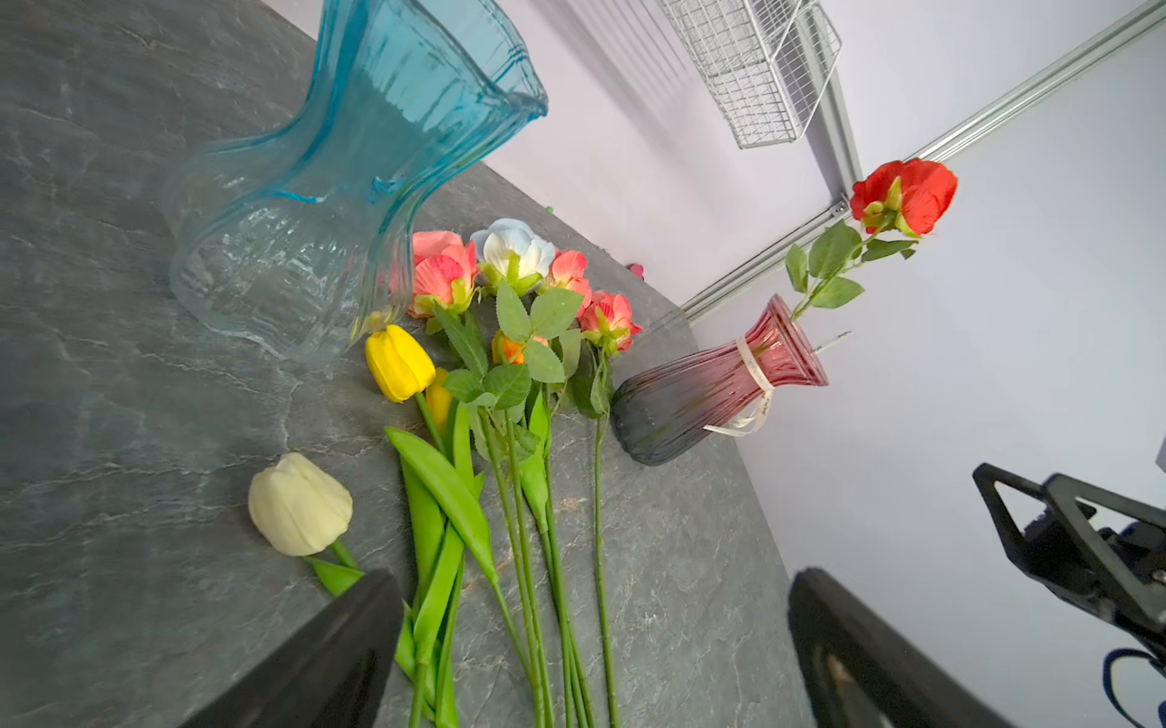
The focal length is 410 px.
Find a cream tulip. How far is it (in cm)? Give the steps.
Location: (297, 502)
Endpoints: (266, 468), (331, 542)
Apparent size = √((331 − 266)² + (542 − 468)²) = 98 px
True size ≈ 4.3 cm
Depth = focal length × true size / apparent size = 410 × 4.3 / 98 = 18.0 cm
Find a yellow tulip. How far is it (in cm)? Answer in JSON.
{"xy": [398, 360], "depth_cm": 24.8}
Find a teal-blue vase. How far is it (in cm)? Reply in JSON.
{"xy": [289, 208], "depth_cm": 17.8}
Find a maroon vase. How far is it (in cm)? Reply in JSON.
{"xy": [694, 392], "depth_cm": 44.2}
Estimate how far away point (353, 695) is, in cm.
8.4
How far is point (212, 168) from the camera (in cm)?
17.8
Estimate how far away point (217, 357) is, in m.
0.21
